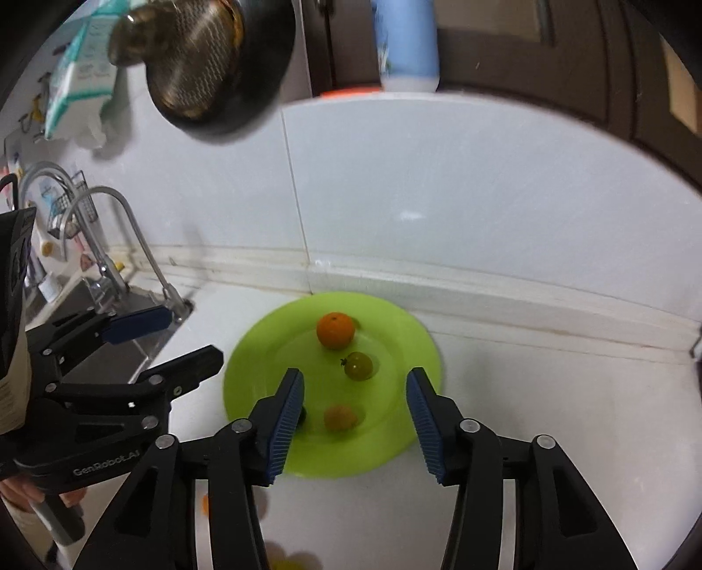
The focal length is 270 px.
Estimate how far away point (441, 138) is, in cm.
20.4
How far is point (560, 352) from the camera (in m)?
0.259
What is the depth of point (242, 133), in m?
0.249
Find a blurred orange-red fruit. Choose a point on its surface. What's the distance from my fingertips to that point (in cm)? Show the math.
Where the fingertips would meet: at (357, 376), depth ≈ 12.9 cm
Blurred orange-red fruit: at (340, 418), depth ≈ 22.2 cm
Ahead = object depth − fingertip depth = 22.2 − 12.9 = 9.3 cm
Right of the fingertips ≈ -1.3 cm
Down from the fingertips ≈ 6.6 cm
Straight-line distance = √(ahead² + right² + down²) = √(9.3² + (-1.3)² + 6.6²) = 11.5 cm
